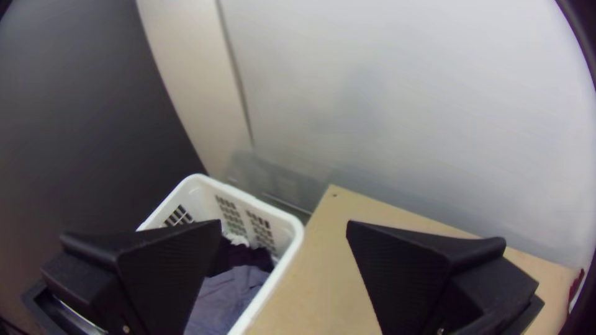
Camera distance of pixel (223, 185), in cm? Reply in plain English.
The camera is separated from pixel (223, 185) by 56.0 cm.
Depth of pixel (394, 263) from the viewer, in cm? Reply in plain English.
Judging by eye, pixel (394, 263) is 6.5 cm from the camera.
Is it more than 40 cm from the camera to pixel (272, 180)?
Yes
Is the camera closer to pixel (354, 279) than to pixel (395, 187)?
Yes
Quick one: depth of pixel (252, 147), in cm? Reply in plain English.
Along the camera's viewing axis, pixel (252, 147) is 85.2 cm out.
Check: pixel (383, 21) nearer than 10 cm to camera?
No
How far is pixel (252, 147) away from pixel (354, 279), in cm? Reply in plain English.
The estimated distance from pixel (354, 279) to pixel (252, 147) is 63.8 cm.
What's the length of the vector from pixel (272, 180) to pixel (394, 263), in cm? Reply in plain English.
Measured in 3D, the distance from pixel (272, 180) to pixel (394, 263) is 87.7 cm.
